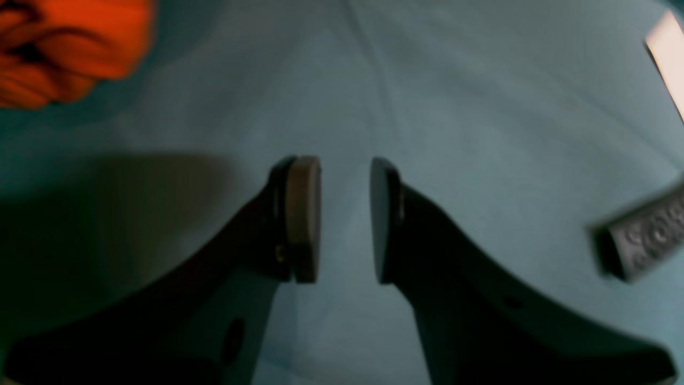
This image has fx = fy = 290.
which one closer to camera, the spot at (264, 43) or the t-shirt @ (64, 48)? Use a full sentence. Checking the spot at (264, 43) against the t-shirt @ (64, 48), the one with less depth is the t-shirt @ (64, 48).
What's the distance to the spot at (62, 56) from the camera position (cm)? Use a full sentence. The distance from the camera to the spot at (62, 56) is 12 cm.
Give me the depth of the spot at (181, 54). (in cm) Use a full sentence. The distance between the lens and the spot at (181, 54) is 16 cm.
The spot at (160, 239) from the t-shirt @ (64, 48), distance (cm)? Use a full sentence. A string stretched from the spot at (160, 239) to the t-shirt @ (64, 48) would measure 9 cm.
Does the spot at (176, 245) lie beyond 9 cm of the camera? Yes
